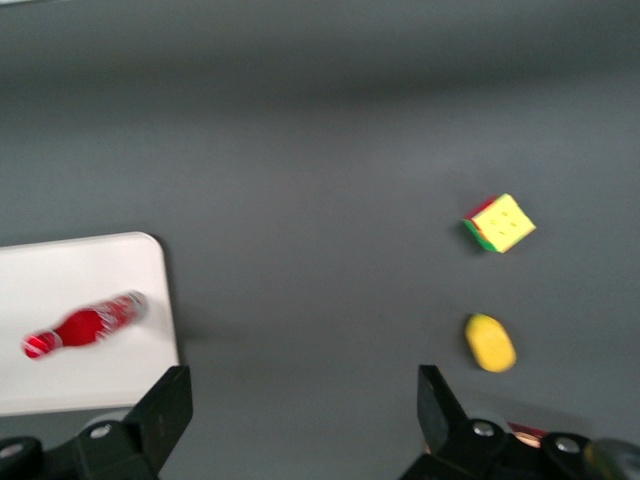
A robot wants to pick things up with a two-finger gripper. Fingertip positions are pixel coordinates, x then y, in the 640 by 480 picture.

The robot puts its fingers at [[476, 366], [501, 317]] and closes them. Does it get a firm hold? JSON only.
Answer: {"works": true}

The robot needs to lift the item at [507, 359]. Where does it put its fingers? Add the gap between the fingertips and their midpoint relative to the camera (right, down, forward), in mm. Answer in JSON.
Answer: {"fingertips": [[463, 349], [507, 330]], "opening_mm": 67, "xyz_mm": [230, 143, 551]}

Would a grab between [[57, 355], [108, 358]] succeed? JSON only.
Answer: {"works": false, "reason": "finger_hits_object"}

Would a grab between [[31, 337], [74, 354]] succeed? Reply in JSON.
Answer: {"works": true}

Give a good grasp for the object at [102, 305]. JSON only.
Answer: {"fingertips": [[53, 316], [70, 355]]}

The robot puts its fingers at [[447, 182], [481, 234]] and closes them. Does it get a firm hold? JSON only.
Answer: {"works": false, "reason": "finger_hits_object"}

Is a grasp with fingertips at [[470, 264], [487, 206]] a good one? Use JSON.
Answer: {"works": false, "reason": "finger_hits_object"}

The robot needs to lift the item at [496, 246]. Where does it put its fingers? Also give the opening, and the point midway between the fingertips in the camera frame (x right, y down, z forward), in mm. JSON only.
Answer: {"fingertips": [[491, 254], [497, 191]], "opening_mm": 88, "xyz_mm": [236, -24, 532]}

